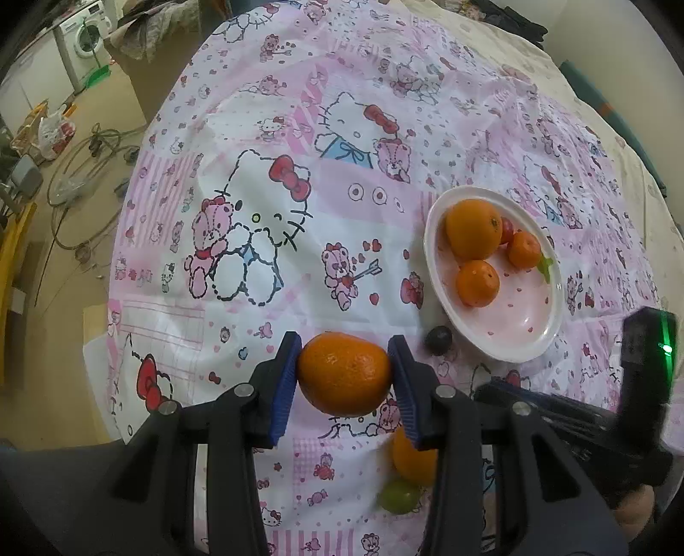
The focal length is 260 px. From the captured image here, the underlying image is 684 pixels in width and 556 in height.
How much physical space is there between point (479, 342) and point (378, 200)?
157 millimetres

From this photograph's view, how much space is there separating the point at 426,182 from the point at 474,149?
0.109 metres

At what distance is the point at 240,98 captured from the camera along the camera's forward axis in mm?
231

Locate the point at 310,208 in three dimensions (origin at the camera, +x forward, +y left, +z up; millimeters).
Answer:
(212, 27, 55)

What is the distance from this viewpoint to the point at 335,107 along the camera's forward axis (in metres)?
0.271

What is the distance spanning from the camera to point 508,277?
0.851 ft

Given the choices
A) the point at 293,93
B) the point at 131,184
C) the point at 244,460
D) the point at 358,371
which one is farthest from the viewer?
the point at 293,93

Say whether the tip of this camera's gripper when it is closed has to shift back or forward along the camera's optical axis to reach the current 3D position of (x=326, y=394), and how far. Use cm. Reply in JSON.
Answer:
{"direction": "back", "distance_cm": 3.4}

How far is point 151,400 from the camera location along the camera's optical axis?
14.2 cm

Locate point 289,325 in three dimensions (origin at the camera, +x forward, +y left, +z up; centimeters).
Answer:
(18.2, 3.9, -3.6)

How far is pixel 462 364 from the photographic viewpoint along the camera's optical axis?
0.213m

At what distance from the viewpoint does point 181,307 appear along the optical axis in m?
0.170

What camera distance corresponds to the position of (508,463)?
1.91 inches

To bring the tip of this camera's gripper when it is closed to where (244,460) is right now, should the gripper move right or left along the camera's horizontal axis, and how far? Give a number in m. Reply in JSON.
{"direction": "left", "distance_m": 0.024}

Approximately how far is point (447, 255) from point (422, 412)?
0.204m

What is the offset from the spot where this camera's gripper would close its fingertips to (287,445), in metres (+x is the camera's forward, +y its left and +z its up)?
(0.021, 0.039, -0.083)

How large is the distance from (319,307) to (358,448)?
113 millimetres

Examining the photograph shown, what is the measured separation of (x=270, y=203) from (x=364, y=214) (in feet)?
0.266

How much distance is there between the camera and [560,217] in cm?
30.9

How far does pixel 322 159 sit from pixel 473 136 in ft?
0.752

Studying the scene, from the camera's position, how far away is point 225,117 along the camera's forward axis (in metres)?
0.222

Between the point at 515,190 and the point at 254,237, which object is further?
the point at 515,190

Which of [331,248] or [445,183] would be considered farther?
[445,183]

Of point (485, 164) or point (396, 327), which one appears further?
point (485, 164)

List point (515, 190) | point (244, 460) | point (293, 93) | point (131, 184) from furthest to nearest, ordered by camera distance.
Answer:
point (515, 190) > point (293, 93) > point (131, 184) > point (244, 460)

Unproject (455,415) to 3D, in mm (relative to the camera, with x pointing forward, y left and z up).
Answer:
(63, -32, -41)

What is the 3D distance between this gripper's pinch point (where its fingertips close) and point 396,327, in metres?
0.089
